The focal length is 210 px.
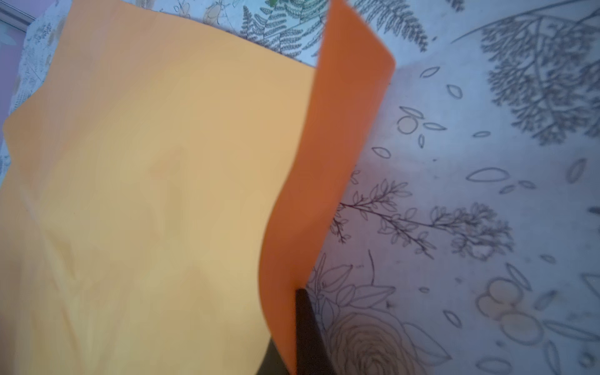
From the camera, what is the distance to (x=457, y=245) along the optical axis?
0.247 feet

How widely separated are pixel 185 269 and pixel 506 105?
0.498 ft

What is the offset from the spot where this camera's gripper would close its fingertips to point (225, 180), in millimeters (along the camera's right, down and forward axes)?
(-35, -52, 13)

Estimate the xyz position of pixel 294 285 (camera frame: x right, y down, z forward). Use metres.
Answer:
(-0.001, 0.042, 0.091)

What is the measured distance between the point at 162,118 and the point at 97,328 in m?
0.14

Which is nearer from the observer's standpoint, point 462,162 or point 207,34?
point 462,162

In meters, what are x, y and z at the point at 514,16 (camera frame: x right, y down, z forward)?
(0.079, -0.056, 0.076)

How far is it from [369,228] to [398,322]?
34 mm

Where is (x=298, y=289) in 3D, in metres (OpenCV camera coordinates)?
(0.001, 0.044, 0.093)

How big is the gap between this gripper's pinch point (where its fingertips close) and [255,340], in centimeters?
3.0

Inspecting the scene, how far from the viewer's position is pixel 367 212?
0.297 ft

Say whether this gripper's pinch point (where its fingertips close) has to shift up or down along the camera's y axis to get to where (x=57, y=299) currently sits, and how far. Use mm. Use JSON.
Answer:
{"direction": "down", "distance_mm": 36}

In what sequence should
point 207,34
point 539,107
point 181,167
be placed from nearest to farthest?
1. point 539,107
2. point 181,167
3. point 207,34

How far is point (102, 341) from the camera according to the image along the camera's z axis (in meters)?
0.14

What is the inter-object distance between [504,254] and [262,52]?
0.14m

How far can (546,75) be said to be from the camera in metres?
0.07

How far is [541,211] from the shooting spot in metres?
0.07

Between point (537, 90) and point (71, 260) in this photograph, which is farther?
point (71, 260)

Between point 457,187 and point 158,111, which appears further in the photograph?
point 158,111

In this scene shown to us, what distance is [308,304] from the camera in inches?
3.22

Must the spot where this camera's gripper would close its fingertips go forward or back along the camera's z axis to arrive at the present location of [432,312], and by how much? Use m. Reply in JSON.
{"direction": "back", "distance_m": 0.018}

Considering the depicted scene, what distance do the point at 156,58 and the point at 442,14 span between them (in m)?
0.19

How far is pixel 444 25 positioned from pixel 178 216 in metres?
0.15

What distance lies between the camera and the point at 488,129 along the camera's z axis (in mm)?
75

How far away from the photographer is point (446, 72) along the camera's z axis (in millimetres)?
83

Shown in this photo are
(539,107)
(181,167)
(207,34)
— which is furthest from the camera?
(207,34)

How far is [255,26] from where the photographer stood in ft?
0.44
